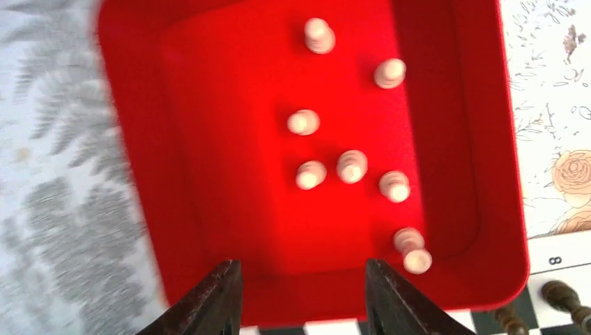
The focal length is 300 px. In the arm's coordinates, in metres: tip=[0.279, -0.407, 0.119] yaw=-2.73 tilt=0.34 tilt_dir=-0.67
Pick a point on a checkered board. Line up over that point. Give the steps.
Checkered board: pixel (559, 251)
Spot straight below the gripper: (329, 197)
Offset right in the picture ≈ 0.139 m
Offset up in the picture ≈ -0.031 m
Picture right, in the arm's axes = (cos(yaw), sin(yaw)) = (cos(-2.73), sin(-2.73)) = (-0.916, -0.400)
Picture up, in the arm's axes = (-sin(yaw), cos(yaw)) = (0.400, -0.916)
Move = offset right × picture right + offset up × picture up = 0.139 × (-0.916, -0.400) + (-0.031) × (0.400, -0.916) = (-0.140, -0.027) m
Target = tip + move = (0.279, -0.407) + (-0.140, -0.027) = (0.139, -0.434) m
Distance to move = √((-0.140)² + (-0.027)²) = 0.143 m
Lined up before moving (within 0.02 m)? 0.143 ≥ 0.02, so no
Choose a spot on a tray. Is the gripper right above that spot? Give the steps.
Tray: pixel (214, 70)
Spot straight below the gripper: (329, 197)
Offset right in the picture ≈ -0.076 m
Offset up in the picture ≈ 0.084 m
Picture right, in the arm's axes = (cos(yaw), sin(yaw)) = (cos(-2.73), sin(-2.73)) = (-0.916, -0.400)
Picture up, in the arm's axes = (-sin(yaw), cos(yaw)) = (0.400, -0.916)
Move = offset right × picture right + offset up × picture up = -0.076 × (-0.916, -0.400) + 0.084 × (0.400, -0.916) = (0.103, -0.047) m
Target = tip + move = (0.279, -0.407) + (0.103, -0.047) = (0.382, -0.454) m
Distance to move = √(0.103² + (-0.047)²) = 0.113 m
Lined up (within 0.02 m)? 0.113 ≥ 0.02, so no
